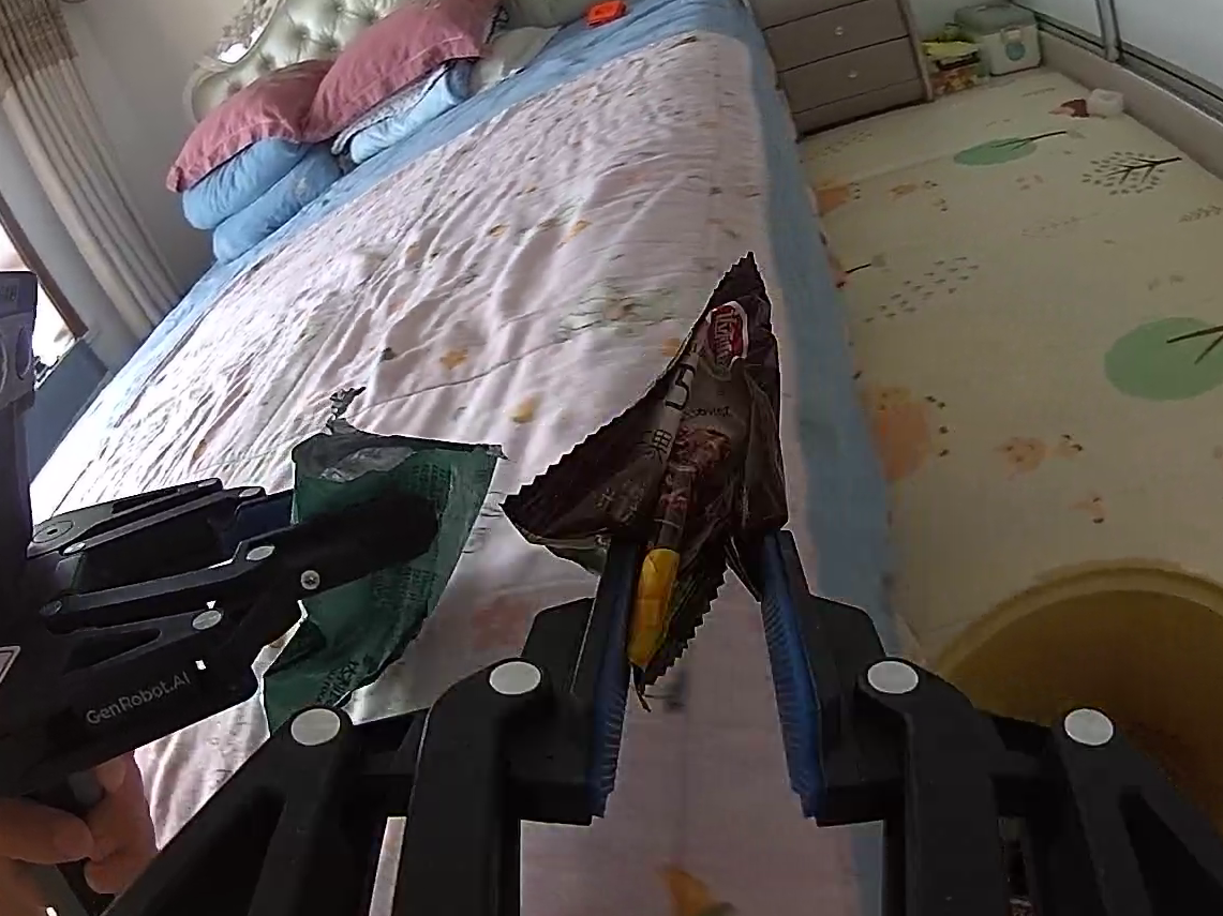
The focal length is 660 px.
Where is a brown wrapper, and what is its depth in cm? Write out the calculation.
Pixel: (709, 444)
Edges: (626, 408), (761, 538)
Apparent span = sqrt((761 - 626)**2 + (538 - 408)**2) = 187 px
Real span ~ 3.5 cm
Distance from the camera = focal length * real span / apparent span = 660 * 3.5 / 187 = 12.4 cm
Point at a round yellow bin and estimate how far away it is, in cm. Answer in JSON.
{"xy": [1221, 701], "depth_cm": 29.7}
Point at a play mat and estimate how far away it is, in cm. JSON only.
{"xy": [1180, 336], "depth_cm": 75.2}
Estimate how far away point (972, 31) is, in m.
1.646
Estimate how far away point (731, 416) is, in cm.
12.6
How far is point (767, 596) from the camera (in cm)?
10.6
